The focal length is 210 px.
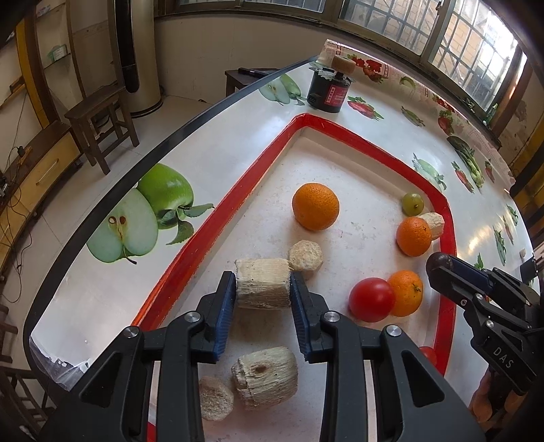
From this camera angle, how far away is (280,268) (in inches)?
4.55

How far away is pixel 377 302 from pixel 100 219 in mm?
198

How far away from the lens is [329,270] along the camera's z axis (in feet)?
0.473

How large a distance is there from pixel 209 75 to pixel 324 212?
175.8cm

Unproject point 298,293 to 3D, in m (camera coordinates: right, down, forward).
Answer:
(0.018, 0.034, 0.097)

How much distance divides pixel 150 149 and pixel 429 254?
5.030 ft

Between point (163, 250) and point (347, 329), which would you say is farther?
point (163, 250)

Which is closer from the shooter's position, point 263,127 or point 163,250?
point 163,250

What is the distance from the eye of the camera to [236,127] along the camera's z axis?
0.199 m

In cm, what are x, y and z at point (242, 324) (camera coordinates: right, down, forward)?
(-1.2, 6.2, 11.8)

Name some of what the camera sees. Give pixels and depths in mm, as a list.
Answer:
- wooden stool (99, 119): 1333 mm
- red-rimmed white tray (211, 218): 121 mm

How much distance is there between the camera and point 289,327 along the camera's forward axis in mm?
120

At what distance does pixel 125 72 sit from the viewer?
1.056m

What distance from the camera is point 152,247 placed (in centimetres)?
13.3

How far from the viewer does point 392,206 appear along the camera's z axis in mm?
189

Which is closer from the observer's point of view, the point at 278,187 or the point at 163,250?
the point at 163,250

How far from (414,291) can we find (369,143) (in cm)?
15.7

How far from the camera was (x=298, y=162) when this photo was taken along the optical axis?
0.654 feet
